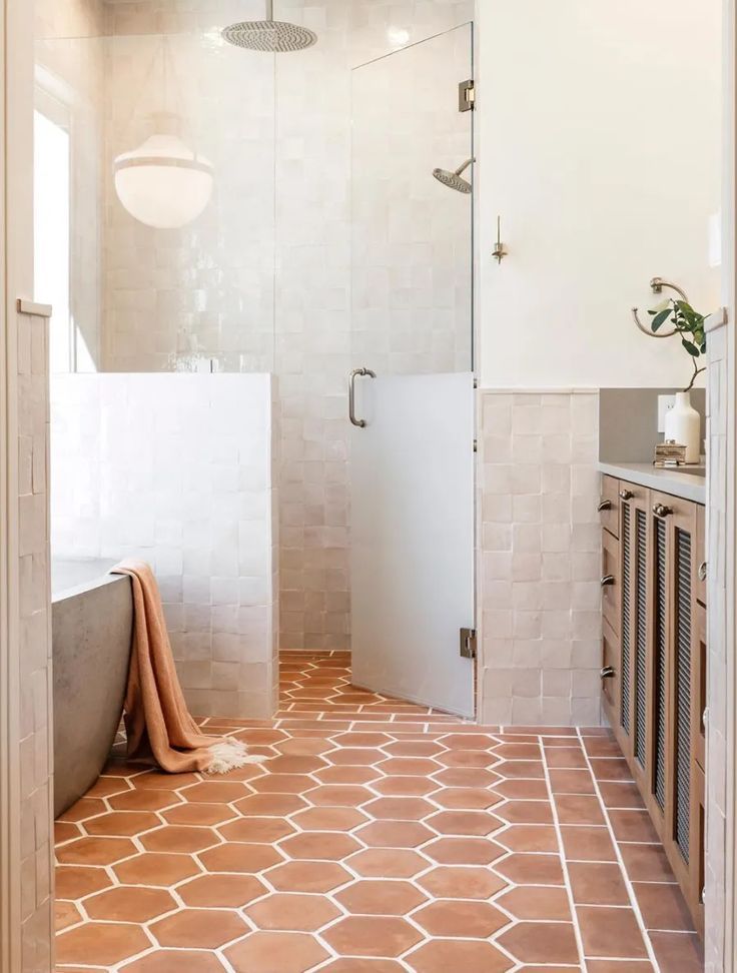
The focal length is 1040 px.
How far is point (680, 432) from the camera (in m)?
3.22
